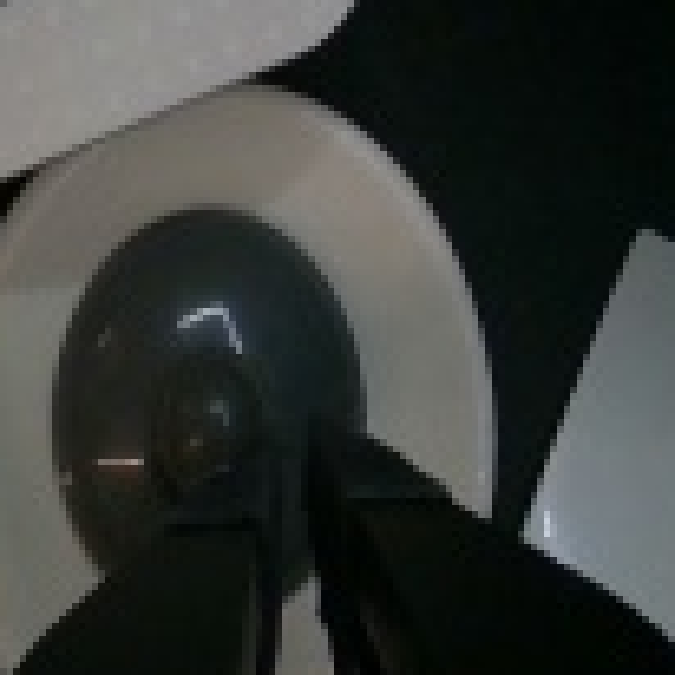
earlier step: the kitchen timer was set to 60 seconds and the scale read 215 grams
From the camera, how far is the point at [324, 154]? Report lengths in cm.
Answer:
18.4 cm.
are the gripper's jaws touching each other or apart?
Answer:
apart
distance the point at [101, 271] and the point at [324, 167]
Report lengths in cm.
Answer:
That's roughly 4.2 cm.
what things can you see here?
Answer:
a dark shiny lid-like object with a knob, a pale round plate, two pale flat objects, black gripper jaws
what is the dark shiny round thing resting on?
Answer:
a pale round plate
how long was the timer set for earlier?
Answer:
the timer was set for 60 seconds.
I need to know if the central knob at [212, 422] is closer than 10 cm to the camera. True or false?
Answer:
False
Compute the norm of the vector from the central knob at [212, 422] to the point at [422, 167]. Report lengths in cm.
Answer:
Roughly 5.5 cm.
